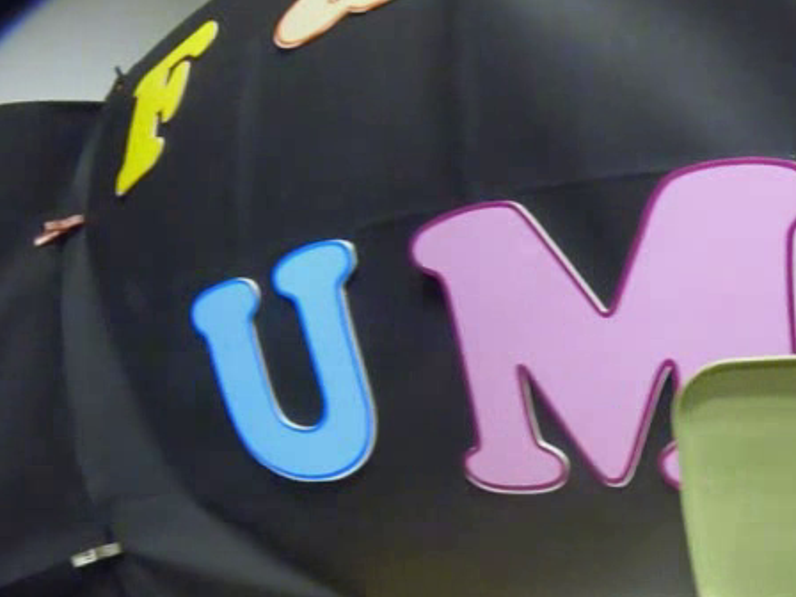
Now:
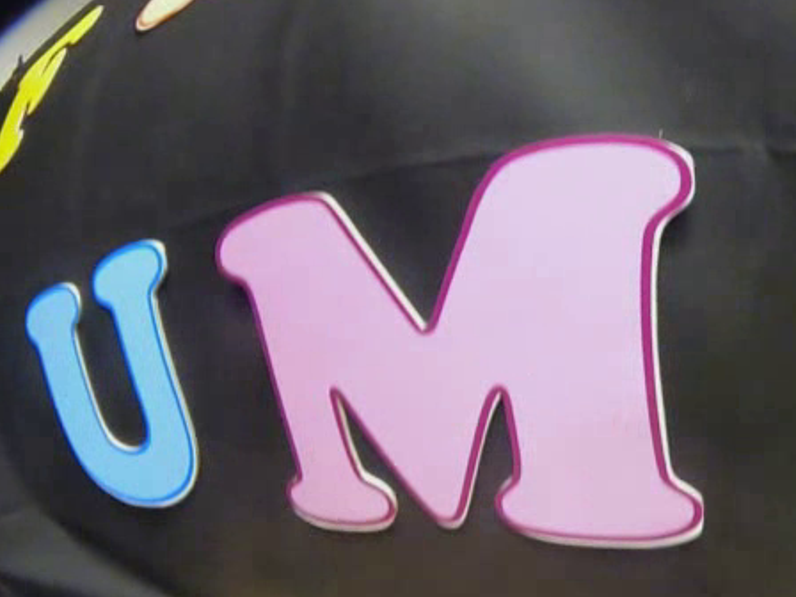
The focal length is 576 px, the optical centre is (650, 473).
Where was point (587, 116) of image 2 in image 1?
[734, 141]
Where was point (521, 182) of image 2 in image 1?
[685, 194]
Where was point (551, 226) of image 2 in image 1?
[711, 230]
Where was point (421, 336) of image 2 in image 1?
[603, 319]
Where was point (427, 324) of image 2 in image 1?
[608, 309]
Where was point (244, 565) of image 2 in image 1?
[402, 537]
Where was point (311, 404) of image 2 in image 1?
[497, 380]
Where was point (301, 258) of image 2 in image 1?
[493, 255]
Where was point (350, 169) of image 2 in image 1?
[536, 182]
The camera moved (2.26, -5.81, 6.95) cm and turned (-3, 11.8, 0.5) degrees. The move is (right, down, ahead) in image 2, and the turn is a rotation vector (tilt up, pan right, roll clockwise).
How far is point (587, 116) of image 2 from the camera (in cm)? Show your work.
Match in image 1: (734, 141)
Lens distortion: too large to triangulate
Estimated depth ~ 26.4 cm
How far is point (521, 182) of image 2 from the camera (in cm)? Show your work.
Match in image 1: (685, 194)
Lens distortion: too large to triangulate
Estimated depth ~ 28.5 cm
